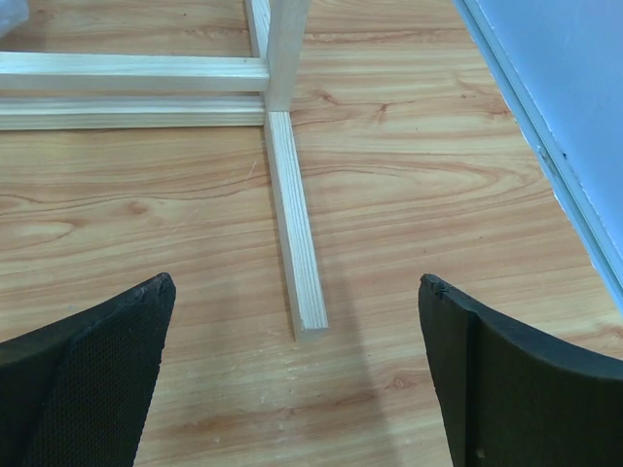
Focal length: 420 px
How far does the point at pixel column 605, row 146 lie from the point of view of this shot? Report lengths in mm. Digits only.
314
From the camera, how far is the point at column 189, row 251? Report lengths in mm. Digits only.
215
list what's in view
Wood-grain surface, pale striped frame, light blue panel, dark gripper fingers, whitish item at the left edge.
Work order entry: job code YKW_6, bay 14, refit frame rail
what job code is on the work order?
The job code is YKW_6.
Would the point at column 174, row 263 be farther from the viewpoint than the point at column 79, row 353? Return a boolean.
true
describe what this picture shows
Two dark gripper fingers are over a wood-grain surface with a pale striped frame on it and a light blue panel at the upper right.
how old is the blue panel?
Can't tell from a photo.
